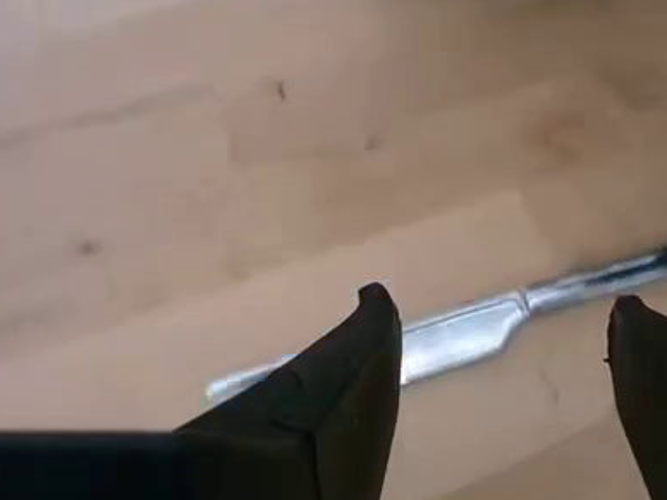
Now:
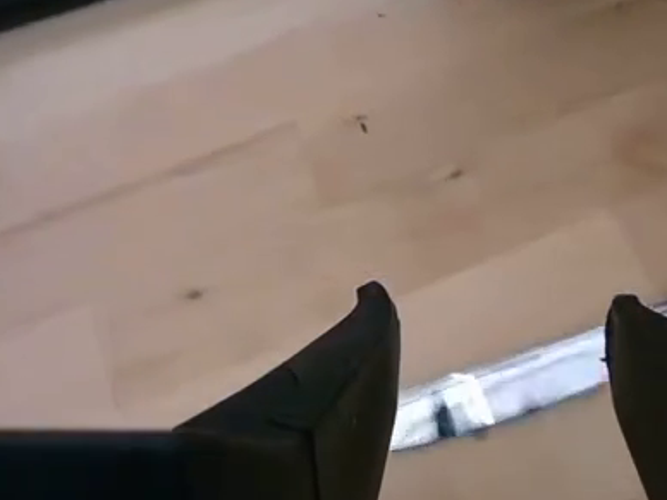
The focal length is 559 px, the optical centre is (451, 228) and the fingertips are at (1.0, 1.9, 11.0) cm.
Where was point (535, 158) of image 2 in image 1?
[451, 137]
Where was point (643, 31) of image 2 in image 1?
[567, 26]
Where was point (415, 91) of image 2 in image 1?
[337, 64]
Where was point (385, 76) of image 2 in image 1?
[309, 46]
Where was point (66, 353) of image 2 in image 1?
out of view
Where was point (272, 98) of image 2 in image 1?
[188, 58]
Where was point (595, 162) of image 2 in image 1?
[509, 144]
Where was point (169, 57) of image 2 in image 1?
[78, 7]
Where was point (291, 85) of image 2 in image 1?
[209, 46]
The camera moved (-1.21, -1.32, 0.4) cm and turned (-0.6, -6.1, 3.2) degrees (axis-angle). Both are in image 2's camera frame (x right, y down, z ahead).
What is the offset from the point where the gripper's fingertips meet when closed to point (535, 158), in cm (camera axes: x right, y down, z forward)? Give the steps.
Same point in image 1: (451, 137)
Lens distortion: small
Corrected for the turn = (451, 137) rotated by (0.6, 6.1, -3.2) degrees = (505, 129)
Disparity in x = 505 - 535 = -30 px
Pixels from centre = 505 - 451 = 54 px
Depth = (focal length * move right - pixels from centre * move ahead) / disparity = (559 * (-1.21) - 54 * 0.4) / (-30) = (-676.39 - 21.6) / (-30) = -697.99 / (-30) = 23.3 cm
Right of the camera = (x - centre x) * depth / focal length = (535 - 451) * 23.3 / 559 = 3.5 cm
Down from the camera = (y - centre y) * depth / focal length = (158 - 228) * 23.3 / 559 = -2.9 cm
Offset = (right, down, depth) - fingertips = (3.5, -2.9, 23.3) - (1.0, 1.9, 11.0) = (2.5, -4.8, 12.3) cm
Would closing now pinch that exact spot? no
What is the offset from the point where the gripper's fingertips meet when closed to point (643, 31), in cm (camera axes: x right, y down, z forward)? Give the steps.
Same point in image 1: (567, 26)
Lens distortion: small
Corrected for the turn = (567, 26) rotated by (0.6, 6.1, -3.2) degrees = (619, 6)
Disparity in y = 6 - 31 = -25 px
Pixels from centre = 6 - 228 = -222 px
Depth = (focal length * move down - pixels from centre * move ahead) / disparity = (559 * (-1.32) - (-222) * 0.4) / (-25) = (-737.88 - (-88.8)) / (-25) = -649.08 / (-25) = 26.0 cm
Right of the camera = (x - centre x) * depth / focal length = (643 - 451) * 26.0 / 559 = 8.9 cm
Down from the camera = (y - centre y) * depth / focal length = (31 - 228) * 26.0 / 559 = -9.2 cm
Offset = (right, down, depth) - fingertips = (8.9, -9.2, 26.0) - (1.0, 1.9, 11.0) = (7.9, -11.1, 15.0) cm
Would closing now pinch that exact spot? no
